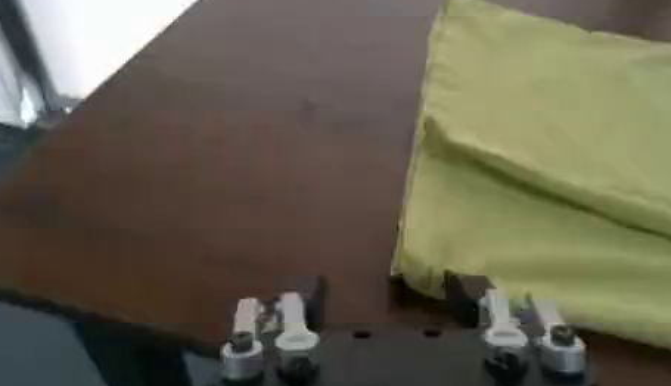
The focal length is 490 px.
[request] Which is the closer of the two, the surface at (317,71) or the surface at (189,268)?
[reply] The surface at (189,268).
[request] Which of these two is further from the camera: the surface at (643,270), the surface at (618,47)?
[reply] The surface at (618,47).
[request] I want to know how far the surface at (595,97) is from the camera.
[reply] 14.5 in.
